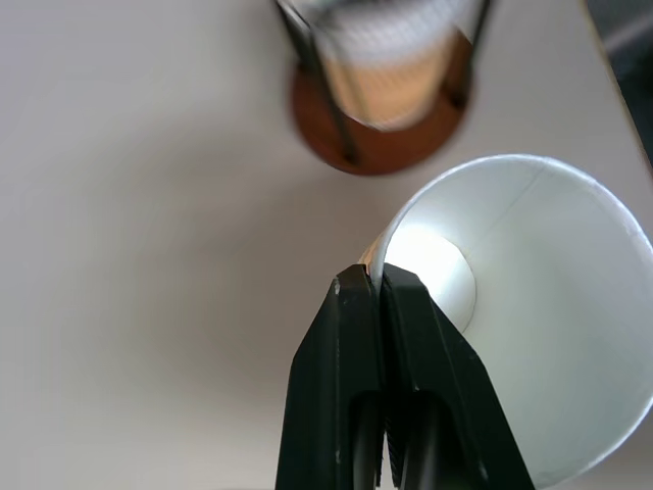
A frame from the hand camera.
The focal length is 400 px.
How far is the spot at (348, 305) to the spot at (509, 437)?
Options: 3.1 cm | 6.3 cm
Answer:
3.1 cm
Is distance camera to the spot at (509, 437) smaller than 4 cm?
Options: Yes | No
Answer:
No
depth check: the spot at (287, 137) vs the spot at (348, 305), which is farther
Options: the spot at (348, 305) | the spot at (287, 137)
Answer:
the spot at (287, 137)
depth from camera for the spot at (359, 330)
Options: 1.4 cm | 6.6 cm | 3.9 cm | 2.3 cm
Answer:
6.6 cm
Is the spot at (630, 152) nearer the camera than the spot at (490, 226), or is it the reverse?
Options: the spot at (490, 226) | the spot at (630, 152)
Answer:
the spot at (490, 226)
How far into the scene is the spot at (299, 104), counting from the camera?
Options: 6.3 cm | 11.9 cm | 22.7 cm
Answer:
22.7 cm
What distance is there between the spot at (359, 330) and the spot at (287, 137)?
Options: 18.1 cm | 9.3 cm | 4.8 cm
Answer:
18.1 cm
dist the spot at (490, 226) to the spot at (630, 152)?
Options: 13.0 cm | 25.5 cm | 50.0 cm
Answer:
13.0 cm
